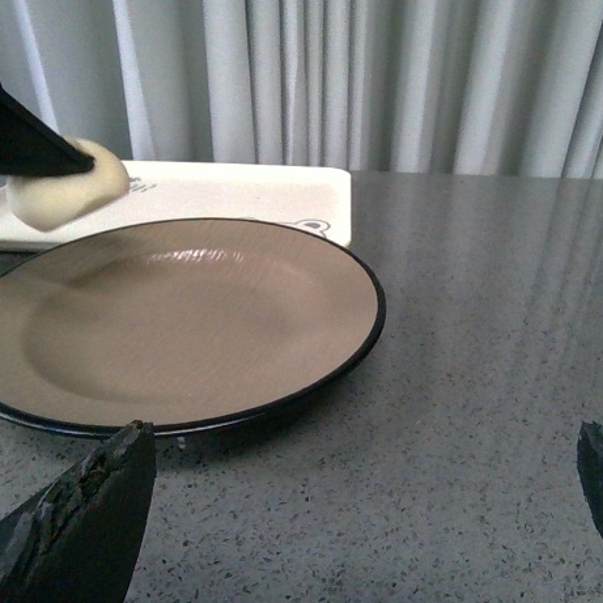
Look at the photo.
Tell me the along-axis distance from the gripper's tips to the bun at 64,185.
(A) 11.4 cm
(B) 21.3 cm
(B) 21.3 cm
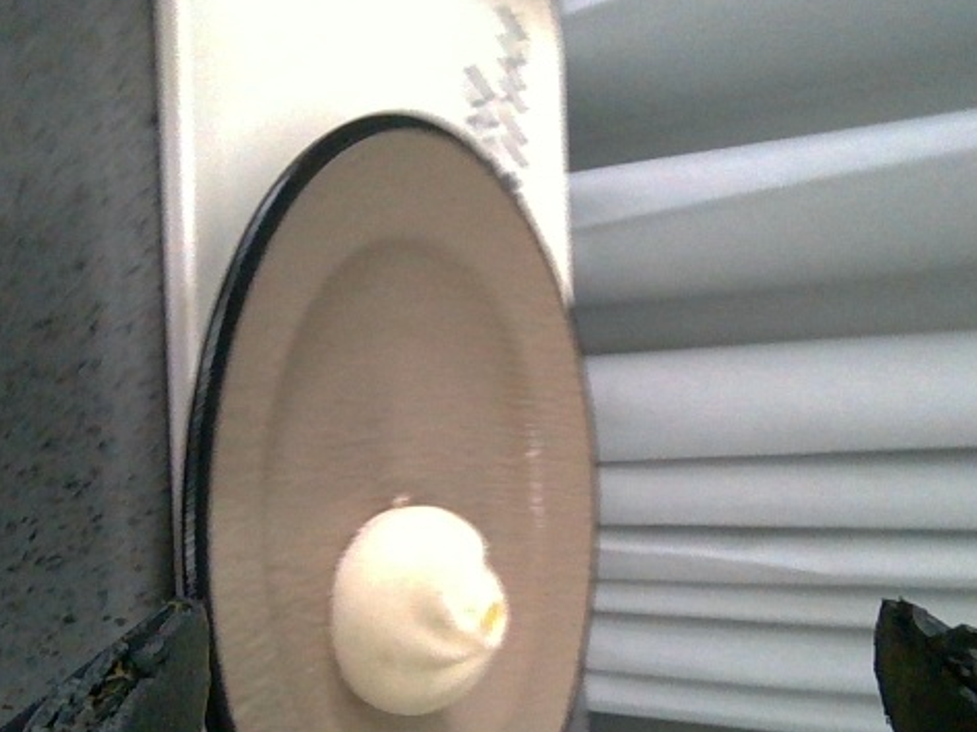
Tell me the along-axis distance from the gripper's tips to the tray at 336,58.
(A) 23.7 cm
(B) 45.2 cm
(A) 23.7 cm
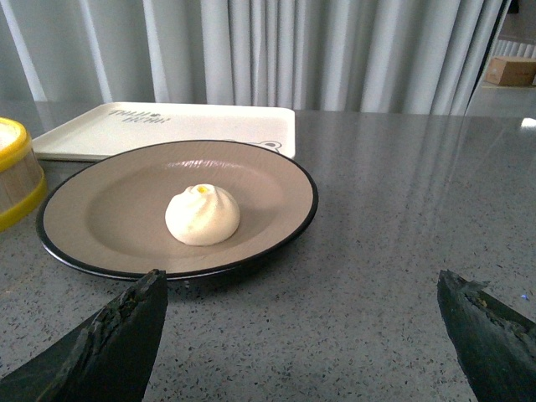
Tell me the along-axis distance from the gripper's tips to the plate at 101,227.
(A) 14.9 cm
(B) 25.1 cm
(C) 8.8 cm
(A) 14.9 cm
